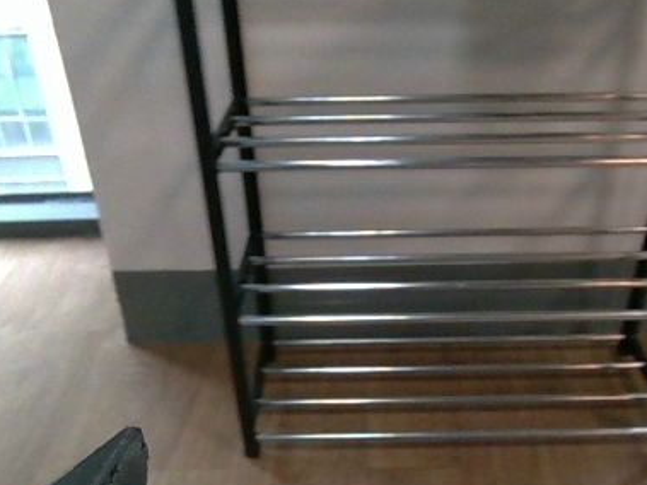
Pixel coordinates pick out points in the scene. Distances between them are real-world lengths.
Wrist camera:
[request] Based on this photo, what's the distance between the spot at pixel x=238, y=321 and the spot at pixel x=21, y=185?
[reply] 91.0 cm
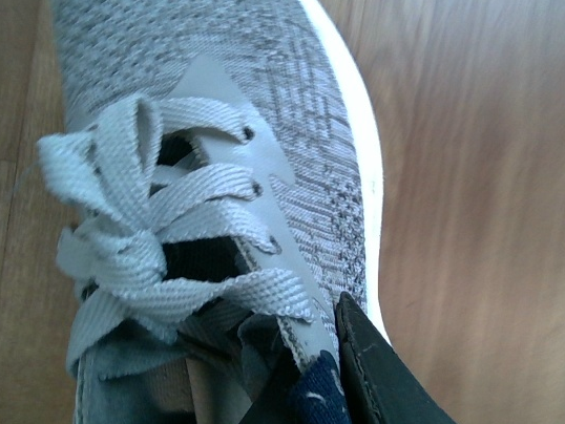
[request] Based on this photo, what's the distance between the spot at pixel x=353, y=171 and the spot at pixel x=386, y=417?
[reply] 6.6 cm
